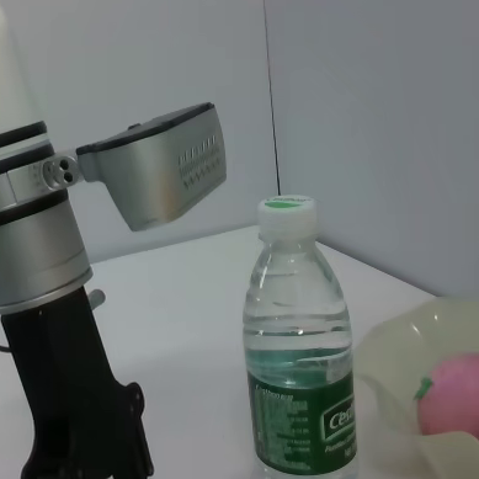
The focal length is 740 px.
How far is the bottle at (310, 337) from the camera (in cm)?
40.4
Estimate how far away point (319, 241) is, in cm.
88.7
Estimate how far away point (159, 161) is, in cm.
33.4
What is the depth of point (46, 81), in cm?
82.8
